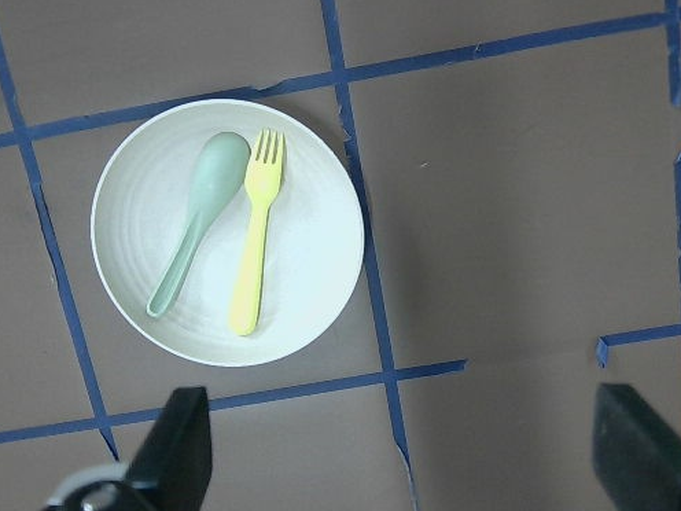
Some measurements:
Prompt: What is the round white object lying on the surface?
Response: A white plate

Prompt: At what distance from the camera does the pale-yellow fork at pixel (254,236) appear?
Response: 0.481 m.

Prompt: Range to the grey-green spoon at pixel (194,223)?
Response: 0.479 m.

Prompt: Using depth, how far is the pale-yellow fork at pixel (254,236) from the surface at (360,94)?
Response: 0.131 m.

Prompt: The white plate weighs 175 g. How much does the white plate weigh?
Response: The white plate weighs 175 g.

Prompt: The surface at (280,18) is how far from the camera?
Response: 0.456 m.

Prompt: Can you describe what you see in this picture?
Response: A white plate holding a pale green spoon and a yellow fork sits on a grey-brown surface marked with a grid of blue tape, with dark gripper fingers at the bottom edge.

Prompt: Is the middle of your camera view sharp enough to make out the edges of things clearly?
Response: Yes, things in the middle of the view have clear edges.

